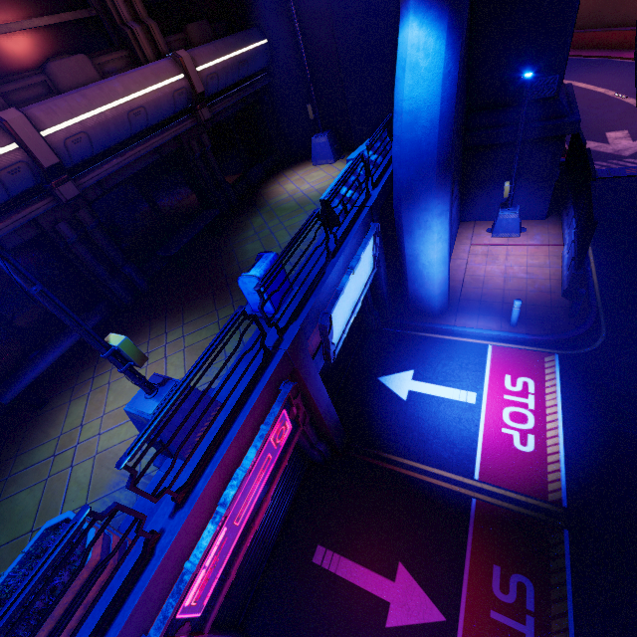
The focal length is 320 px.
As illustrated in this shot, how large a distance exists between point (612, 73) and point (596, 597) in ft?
112

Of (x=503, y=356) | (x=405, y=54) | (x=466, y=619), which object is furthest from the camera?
(x=503, y=356)

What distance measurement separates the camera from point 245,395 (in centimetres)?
528

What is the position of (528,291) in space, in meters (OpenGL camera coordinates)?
(7.41, 0.97, -11.27)

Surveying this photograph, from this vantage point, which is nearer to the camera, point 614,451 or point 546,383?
point 614,451

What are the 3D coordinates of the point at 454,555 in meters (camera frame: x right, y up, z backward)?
(2.96, -5.17, -6.94)

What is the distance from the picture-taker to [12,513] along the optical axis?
534 centimetres

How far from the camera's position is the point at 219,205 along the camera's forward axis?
38.7 ft

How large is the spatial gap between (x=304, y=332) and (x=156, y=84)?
791 cm

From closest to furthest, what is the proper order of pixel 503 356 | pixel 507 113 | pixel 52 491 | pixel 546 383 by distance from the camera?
pixel 52 491, pixel 546 383, pixel 503 356, pixel 507 113

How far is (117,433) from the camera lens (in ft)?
19.5

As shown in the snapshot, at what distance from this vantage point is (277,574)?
7.54m

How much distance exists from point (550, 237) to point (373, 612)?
13987mm

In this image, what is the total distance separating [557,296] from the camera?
35.4ft

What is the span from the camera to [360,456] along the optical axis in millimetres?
8961

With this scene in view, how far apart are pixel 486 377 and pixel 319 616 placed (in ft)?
24.2

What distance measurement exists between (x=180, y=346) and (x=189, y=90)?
765 centimetres

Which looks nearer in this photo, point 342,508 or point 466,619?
point 466,619

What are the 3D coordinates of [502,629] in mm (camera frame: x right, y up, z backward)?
(3471, -5878, -6020)

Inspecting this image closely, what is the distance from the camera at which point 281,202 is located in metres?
11.6

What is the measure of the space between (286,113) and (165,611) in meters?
15.8

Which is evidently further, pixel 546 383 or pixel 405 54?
pixel 546 383

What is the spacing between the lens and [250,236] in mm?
10320
